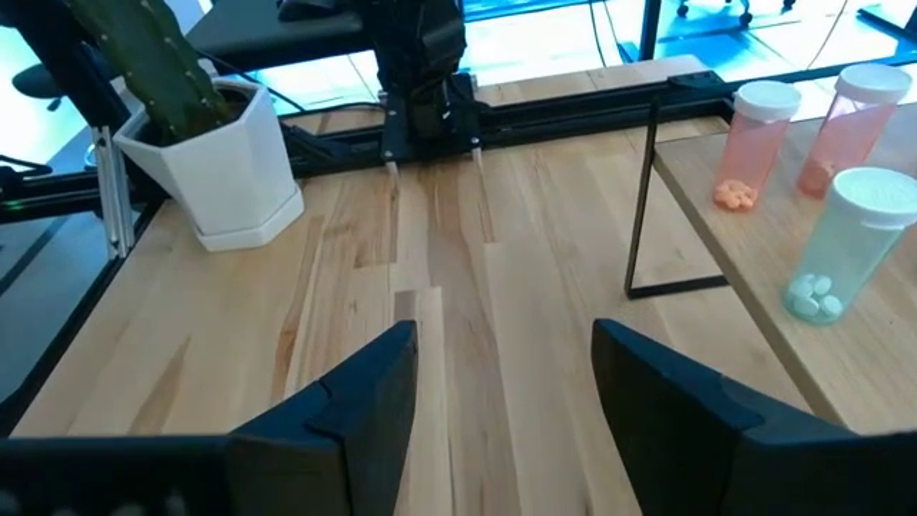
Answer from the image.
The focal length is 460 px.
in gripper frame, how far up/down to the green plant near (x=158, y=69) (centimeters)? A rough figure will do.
up by 7 centimeters

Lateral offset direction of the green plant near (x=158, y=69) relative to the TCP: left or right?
left

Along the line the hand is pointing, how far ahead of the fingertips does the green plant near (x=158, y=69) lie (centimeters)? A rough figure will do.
32 centimeters

